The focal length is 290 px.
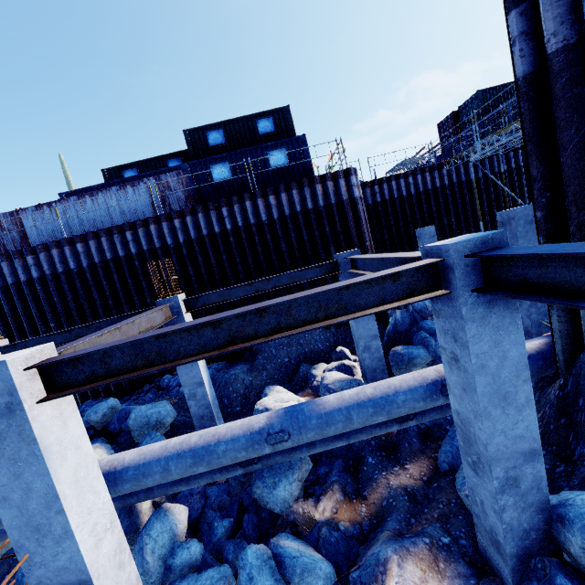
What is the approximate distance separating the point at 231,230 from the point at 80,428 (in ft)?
31.8

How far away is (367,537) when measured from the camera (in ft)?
17.3

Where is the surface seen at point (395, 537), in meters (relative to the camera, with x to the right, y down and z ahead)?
(1.69, 4.02, 4.80)

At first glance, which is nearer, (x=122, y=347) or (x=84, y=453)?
(x=122, y=347)

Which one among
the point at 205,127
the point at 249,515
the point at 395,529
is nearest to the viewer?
the point at 395,529

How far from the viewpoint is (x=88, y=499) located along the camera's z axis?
326 cm

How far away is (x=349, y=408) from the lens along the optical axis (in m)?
5.21

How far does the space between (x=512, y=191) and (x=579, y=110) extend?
16.4 metres

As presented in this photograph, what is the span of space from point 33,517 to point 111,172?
20.4 metres

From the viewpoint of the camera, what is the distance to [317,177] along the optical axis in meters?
12.2

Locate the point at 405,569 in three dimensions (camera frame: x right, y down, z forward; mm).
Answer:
(1545, 3785, 4004)

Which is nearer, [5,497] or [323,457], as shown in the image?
[5,497]

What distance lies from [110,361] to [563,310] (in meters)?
6.41

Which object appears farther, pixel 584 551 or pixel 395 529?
pixel 395 529

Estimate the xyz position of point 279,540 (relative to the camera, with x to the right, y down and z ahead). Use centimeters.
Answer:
(-23, 428, 504)

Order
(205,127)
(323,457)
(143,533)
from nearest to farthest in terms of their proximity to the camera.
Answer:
(143,533)
(323,457)
(205,127)

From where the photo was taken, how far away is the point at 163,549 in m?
5.38

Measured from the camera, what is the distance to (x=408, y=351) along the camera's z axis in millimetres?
9438

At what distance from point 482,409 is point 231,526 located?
5714mm

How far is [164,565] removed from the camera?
17.2 ft

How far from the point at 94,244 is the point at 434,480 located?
1366cm

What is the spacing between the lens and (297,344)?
12.3 meters

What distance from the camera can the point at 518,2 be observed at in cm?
408
